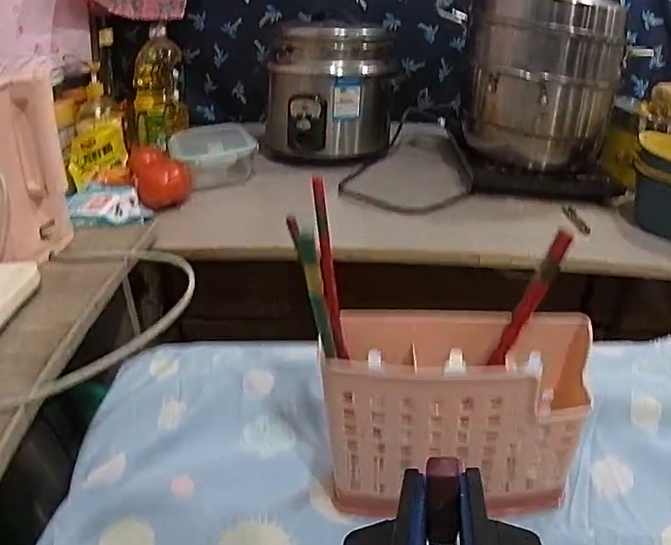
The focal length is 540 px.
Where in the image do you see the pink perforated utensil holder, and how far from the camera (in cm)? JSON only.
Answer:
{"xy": [455, 420], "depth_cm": 32.5}

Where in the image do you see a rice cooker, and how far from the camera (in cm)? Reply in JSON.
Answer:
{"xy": [333, 94], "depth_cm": 90.2}

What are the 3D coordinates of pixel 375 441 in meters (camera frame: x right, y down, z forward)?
(0.025, 0.113, 0.345)

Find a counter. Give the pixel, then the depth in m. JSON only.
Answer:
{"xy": [441, 224], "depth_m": 0.771}

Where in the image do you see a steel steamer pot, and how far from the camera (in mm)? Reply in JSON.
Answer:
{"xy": [550, 76], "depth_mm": 761}

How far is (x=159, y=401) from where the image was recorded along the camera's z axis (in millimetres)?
483

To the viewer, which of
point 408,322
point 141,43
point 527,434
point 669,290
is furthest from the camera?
point 141,43

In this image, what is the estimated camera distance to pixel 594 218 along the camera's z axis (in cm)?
81.3

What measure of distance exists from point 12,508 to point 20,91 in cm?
49.4

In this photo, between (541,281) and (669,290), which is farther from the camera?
(669,290)

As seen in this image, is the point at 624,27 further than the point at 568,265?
Yes

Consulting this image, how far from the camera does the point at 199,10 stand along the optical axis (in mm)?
1119

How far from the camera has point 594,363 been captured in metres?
0.517

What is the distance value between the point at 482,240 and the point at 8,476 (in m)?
0.708

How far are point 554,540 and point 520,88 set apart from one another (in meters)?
0.685

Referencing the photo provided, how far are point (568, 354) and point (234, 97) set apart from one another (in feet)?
3.611

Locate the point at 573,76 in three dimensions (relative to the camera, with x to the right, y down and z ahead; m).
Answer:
(0.361, -0.327, 0.756)

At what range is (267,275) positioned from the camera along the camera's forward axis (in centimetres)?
86.5

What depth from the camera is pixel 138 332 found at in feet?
2.579

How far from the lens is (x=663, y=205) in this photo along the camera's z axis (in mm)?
733

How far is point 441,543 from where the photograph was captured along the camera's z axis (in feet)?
0.336
